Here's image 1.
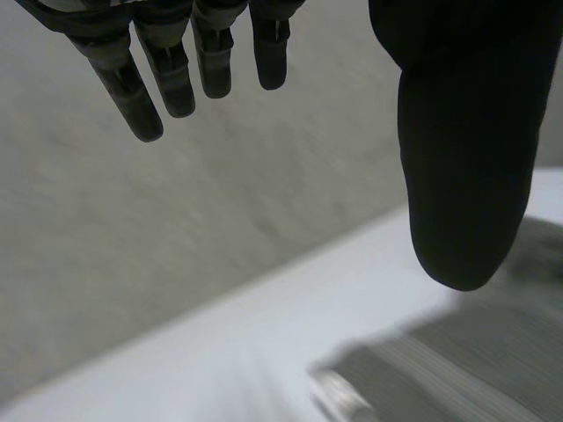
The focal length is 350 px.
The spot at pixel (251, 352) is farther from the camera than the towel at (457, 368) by 127 mm.
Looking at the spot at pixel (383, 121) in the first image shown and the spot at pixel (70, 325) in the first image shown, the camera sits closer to the spot at pixel (70, 325) in the first image shown.
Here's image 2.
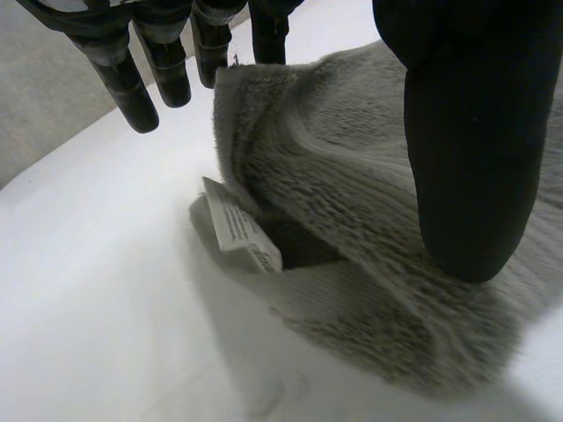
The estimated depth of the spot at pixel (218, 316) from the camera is 165 mm.
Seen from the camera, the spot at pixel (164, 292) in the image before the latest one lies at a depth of 694 mm.
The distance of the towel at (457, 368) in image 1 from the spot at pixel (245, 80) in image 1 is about 616 mm.
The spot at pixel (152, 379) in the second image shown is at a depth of 159 mm.
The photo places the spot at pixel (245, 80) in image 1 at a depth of 707 mm.
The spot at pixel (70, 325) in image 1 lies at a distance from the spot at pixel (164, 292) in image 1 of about 173 mm.
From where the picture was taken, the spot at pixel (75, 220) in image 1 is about 620 mm away.
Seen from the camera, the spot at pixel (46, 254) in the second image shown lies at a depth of 301 mm.
